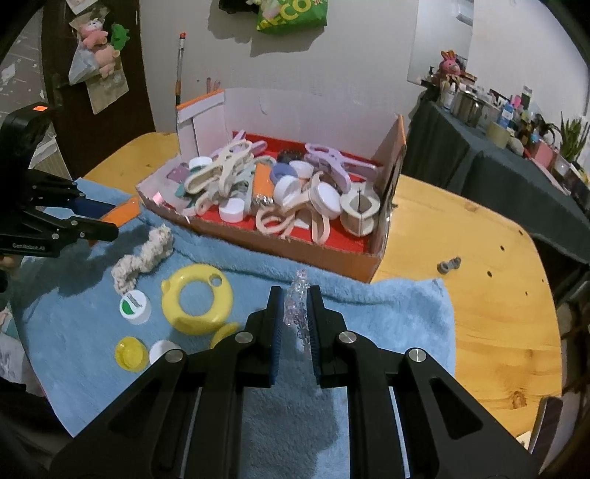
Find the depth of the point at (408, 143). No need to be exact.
Approx. 1024mm
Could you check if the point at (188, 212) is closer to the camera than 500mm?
Yes
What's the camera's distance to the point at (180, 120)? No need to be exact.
Approx. 251mm
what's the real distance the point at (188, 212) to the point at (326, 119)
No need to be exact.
Approx. 227mm
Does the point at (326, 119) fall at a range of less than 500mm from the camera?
Yes
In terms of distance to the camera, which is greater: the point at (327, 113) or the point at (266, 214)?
The point at (327, 113)
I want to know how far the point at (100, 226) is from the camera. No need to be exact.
Approx. 151mm
